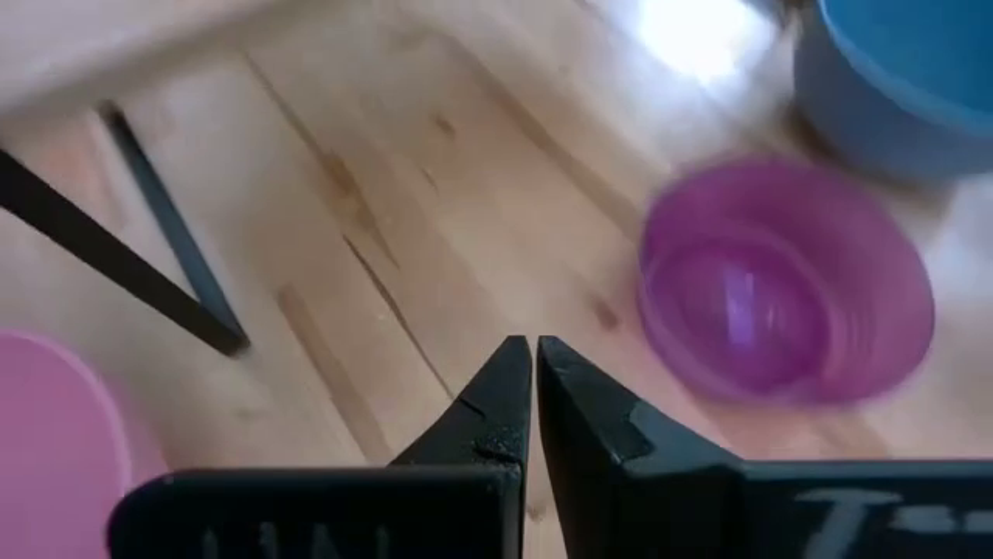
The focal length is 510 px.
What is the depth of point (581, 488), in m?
0.075
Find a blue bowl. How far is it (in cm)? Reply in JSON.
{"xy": [894, 55], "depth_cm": 29.7}
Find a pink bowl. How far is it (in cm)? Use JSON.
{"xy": [81, 452], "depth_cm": 20.6}
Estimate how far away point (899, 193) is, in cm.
27.3
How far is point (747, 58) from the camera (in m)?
0.321
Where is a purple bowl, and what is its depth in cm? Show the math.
Position in the image: (787, 302)
Edges: (786, 162), (786, 402)
Size in the image = 402 - 162 = 240 px
Actual size ≈ 11.7 cm
Depth = focal length · actual size / size in the image = 510 · 11.7 / 240 = 24.9 cm
